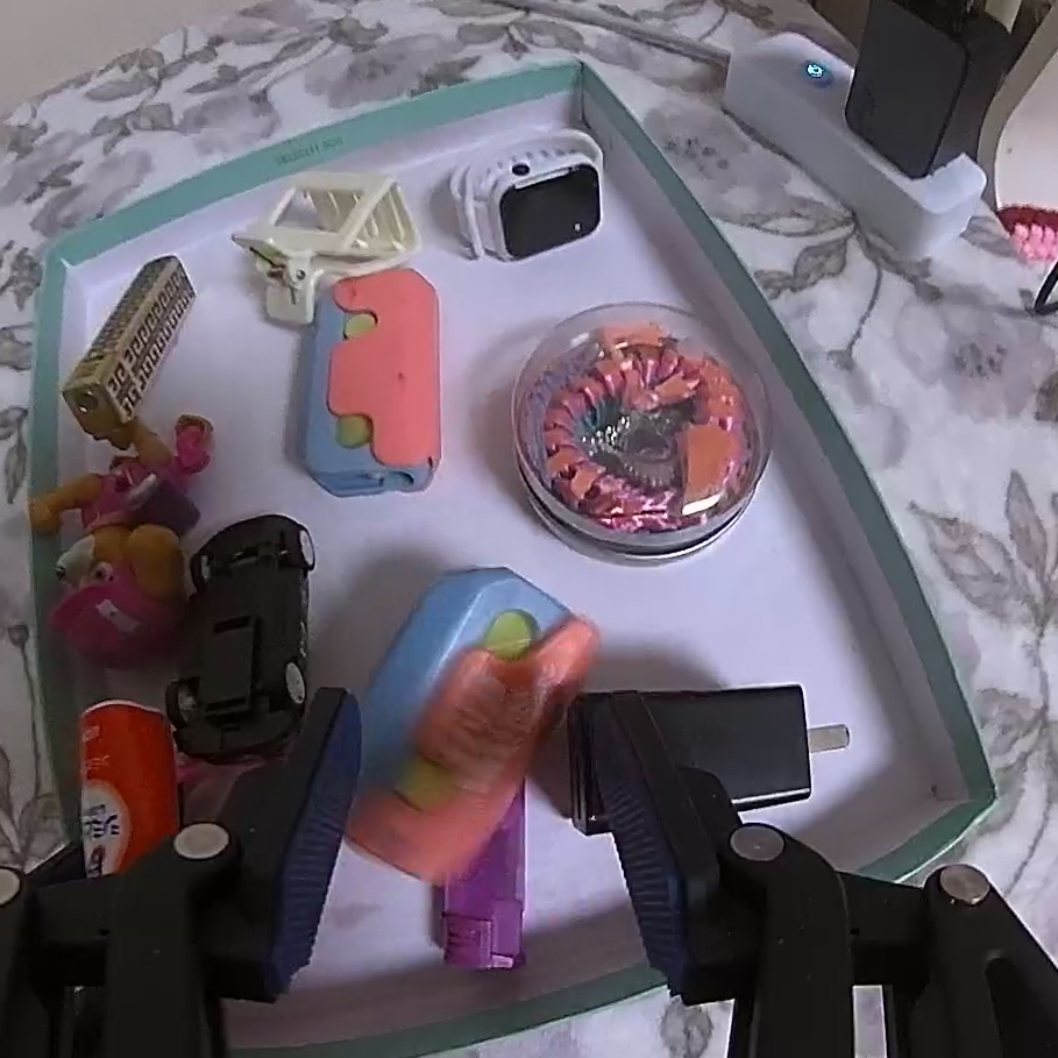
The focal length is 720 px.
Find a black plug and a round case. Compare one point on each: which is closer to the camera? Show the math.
Black plug: at (738, 736), depth ≈ 13.8 cm
Round case: at (633, 421), depth ≈ 18.0 cm
Compare the depths: 13.8 < 18.0
Closer to the camera: black plug
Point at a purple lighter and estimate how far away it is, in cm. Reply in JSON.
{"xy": [488, 910], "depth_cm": 15.4}
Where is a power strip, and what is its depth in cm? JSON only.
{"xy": [854, 130], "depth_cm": 21.2}
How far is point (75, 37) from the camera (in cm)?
33.5
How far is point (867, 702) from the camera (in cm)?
16.9
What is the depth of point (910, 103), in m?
0.179
